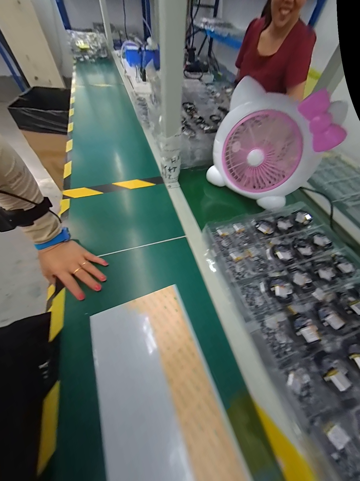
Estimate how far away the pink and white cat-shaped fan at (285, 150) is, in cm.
42.8
